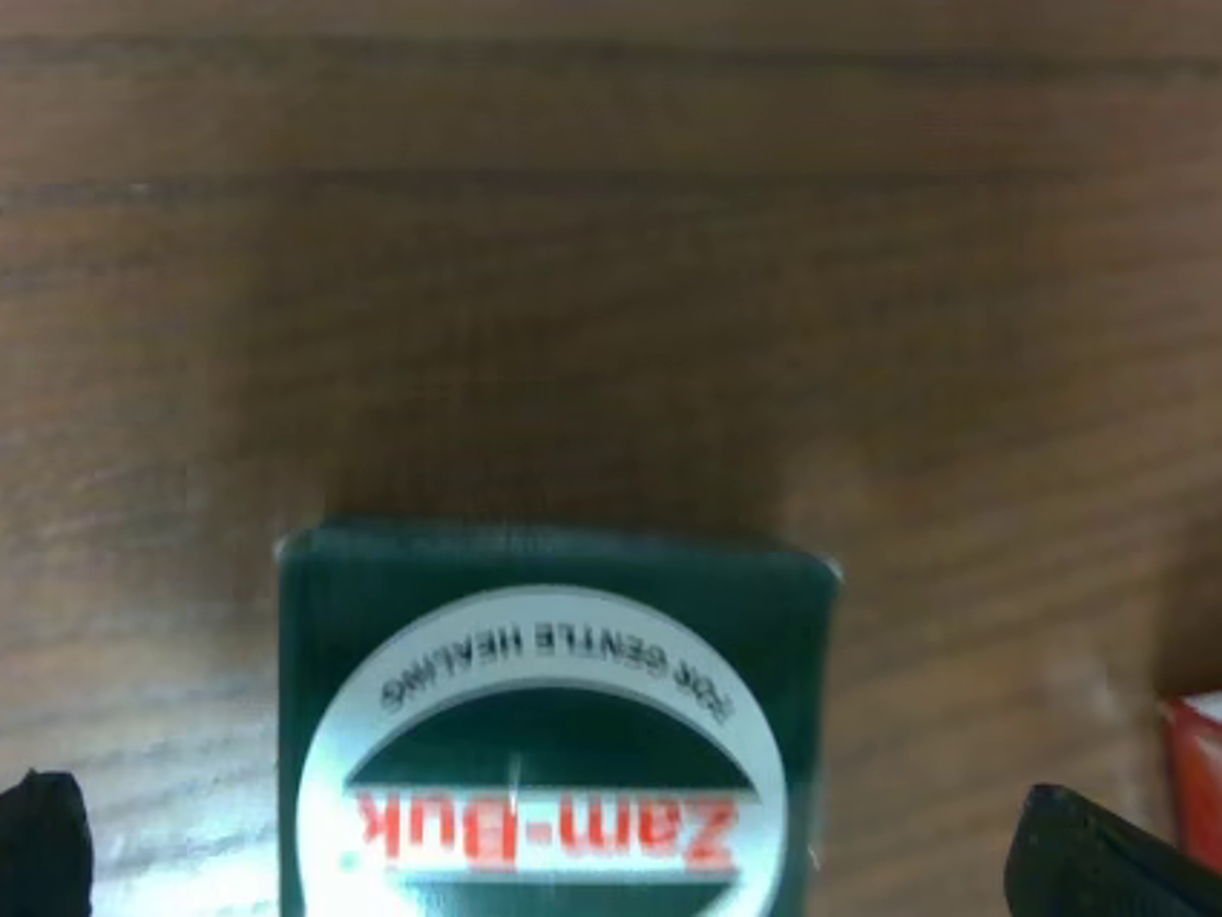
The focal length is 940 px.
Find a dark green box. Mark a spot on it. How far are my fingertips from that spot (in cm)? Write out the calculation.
Where the fingertips would meet: pixel (544, 856), depth ≈ 9.5 cm
Dark green box: pixel (550, 679), depth ≈ 10.2 cm
Forward = object depth - fingertip depth = 10.2 - 9.5 = 0.7 cm
Right of the fingertips ≈ 0.1 cm
Down from the fingertips ≈ -1.7 cm
Total distance = sqrt(forward^2 + right^2 + down^2) = sqrt(0.7^2 + 0.1^2 + (-1.7)^2) = 1.8 cm
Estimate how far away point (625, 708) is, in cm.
10.2
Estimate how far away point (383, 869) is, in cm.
10.3
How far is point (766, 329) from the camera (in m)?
0.128
